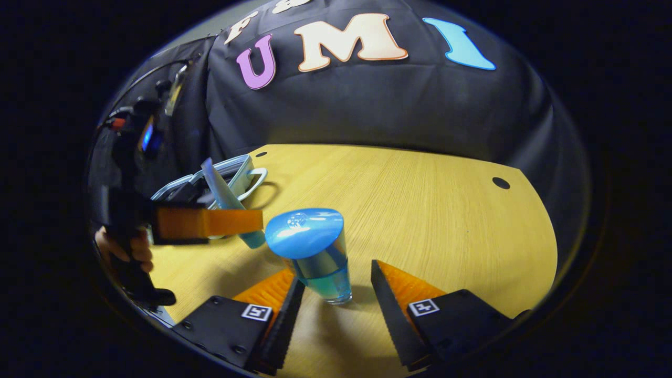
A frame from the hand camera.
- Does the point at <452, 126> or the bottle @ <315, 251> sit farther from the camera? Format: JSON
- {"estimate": "point at <452, 126>"}
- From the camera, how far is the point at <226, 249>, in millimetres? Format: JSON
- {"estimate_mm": 259}
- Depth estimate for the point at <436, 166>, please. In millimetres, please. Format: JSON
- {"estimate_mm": 401}
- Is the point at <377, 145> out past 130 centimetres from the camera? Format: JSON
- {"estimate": false}
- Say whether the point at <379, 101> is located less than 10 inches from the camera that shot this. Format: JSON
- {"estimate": false}
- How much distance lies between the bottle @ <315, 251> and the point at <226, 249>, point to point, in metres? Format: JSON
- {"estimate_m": 0.288}
